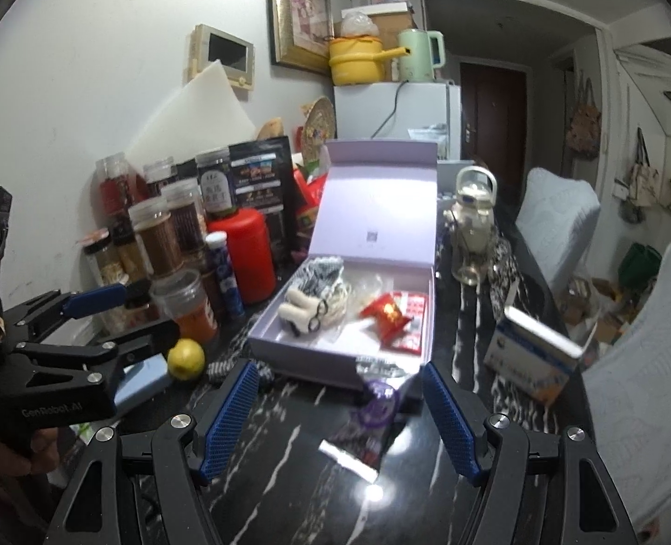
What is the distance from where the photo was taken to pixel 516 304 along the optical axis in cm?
44.3

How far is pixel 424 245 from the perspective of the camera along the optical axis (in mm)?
471

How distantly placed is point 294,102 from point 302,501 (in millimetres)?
1102

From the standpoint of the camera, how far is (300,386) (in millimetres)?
335

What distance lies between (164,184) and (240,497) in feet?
1.47

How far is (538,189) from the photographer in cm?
71.0

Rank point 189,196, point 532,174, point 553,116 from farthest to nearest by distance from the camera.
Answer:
point 553,116
point 532,174
point 189,196

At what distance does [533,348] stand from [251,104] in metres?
0.86

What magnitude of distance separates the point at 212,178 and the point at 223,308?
0.703ft

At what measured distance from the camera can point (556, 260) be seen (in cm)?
50.5

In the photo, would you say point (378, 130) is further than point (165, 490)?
Yes

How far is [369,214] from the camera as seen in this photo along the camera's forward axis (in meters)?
0.52

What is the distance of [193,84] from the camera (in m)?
0.47

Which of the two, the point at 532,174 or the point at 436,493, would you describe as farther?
the point at 532,174

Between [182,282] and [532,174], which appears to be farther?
[532,174]

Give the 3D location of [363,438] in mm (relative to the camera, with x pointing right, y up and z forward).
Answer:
(26, -156, 237)

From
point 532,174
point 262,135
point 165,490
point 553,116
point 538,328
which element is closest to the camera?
point 165,490

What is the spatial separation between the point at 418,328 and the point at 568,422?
25.9 centimetres

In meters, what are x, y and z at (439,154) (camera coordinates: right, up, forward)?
(0.300, 0.348, 0.748)

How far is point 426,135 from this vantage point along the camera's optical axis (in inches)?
27.75

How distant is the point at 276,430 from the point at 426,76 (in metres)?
1.20

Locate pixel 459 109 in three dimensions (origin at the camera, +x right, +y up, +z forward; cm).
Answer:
(46.7, 63.2, 89.6)

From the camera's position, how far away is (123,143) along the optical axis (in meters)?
0.38
